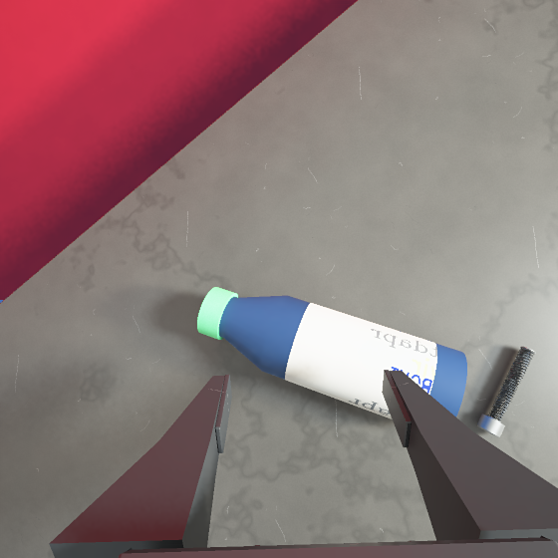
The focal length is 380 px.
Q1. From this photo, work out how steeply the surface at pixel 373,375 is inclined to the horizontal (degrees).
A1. 9

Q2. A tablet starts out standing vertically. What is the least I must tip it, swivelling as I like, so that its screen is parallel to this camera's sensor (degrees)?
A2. 77

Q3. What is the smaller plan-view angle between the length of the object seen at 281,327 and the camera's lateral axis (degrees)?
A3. 19

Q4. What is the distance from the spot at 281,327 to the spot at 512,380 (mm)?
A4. 136

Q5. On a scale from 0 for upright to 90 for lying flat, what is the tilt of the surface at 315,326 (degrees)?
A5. 63

